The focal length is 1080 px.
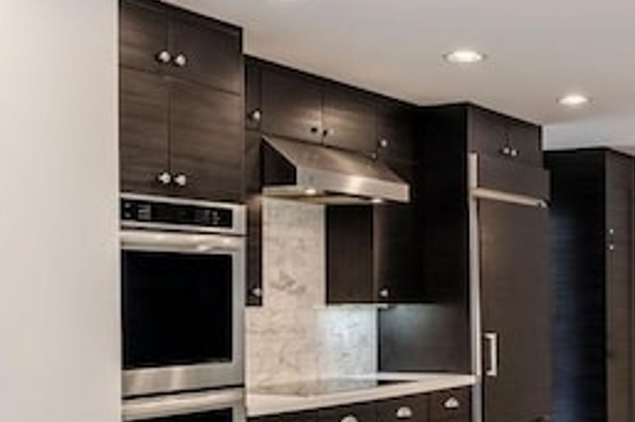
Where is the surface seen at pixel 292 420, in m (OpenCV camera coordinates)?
(-0.10, 0.82, 4.24)

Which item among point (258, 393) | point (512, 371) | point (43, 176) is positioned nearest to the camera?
point (43, 176)

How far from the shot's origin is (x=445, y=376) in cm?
557

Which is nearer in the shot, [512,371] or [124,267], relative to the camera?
[124,267]

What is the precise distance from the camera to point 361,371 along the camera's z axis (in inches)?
227

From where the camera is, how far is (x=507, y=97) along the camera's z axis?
18.6 feet

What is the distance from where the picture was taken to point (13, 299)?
3216 mm

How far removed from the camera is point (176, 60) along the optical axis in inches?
156

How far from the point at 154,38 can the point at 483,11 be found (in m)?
1.16

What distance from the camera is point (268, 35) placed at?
4.42m

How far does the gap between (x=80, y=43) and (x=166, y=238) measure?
69 cm

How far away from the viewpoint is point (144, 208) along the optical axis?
3695 mm

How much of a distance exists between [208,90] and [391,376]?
7.05 feet

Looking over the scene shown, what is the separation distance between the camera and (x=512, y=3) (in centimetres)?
387

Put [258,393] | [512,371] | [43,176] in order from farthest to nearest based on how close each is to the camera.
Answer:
1. [512,371]
2. [258,393]
3. [43,176]

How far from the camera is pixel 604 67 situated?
16.0 feet

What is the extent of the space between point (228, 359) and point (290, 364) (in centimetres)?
133

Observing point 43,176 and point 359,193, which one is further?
point 359,193

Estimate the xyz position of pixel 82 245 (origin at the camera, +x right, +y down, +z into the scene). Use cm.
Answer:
(-69, 11, 342)

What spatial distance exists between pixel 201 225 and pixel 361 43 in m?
1.12

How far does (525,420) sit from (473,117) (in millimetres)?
1751

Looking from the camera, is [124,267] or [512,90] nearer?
[124,267]

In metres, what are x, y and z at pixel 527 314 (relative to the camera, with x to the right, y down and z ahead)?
(1.21, 0.59, 6.13)
